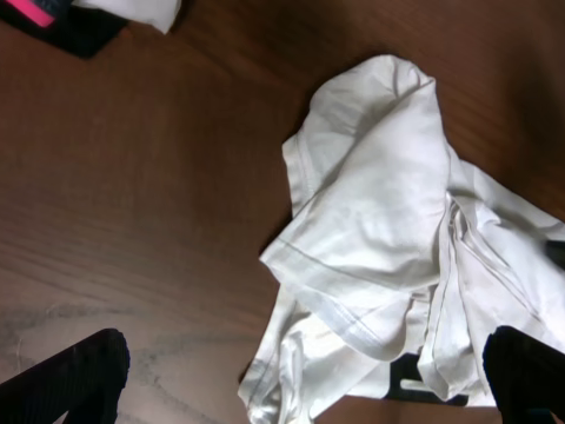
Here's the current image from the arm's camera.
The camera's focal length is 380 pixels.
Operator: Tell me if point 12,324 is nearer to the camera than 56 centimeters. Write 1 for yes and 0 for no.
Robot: 1
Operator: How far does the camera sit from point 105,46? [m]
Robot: I'd estimate 0.272 meters.
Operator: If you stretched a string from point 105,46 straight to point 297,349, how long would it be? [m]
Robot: Around 0.255 meters, point to point.
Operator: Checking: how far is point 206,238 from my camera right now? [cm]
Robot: Around 28.7 centimeters.
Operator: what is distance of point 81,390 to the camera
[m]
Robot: Depth: 0.080 meters.
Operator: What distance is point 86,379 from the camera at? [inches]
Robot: Roughly 3.2 inches.
